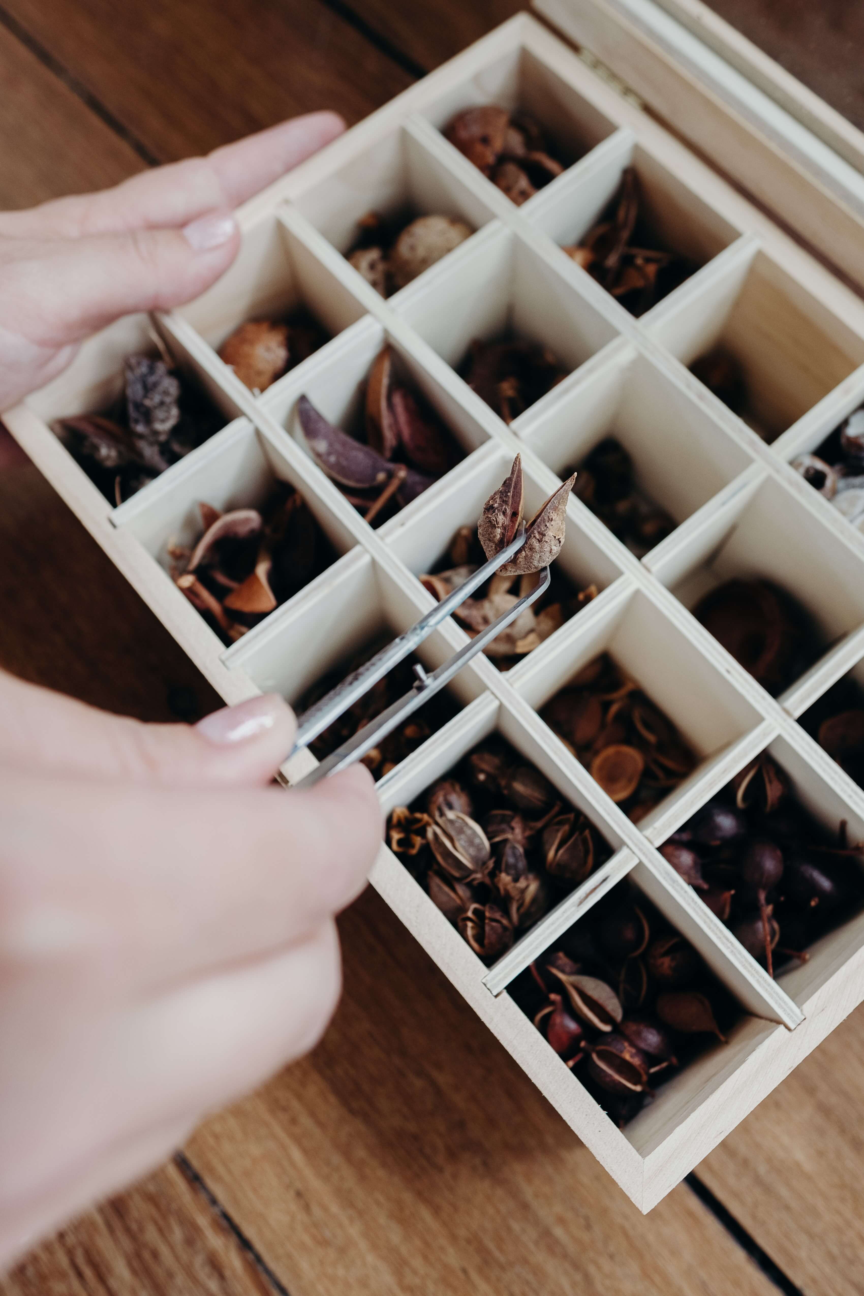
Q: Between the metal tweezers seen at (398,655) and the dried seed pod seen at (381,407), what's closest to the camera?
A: the metal tweezers
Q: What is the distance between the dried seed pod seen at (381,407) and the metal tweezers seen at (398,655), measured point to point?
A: about 3.2 in
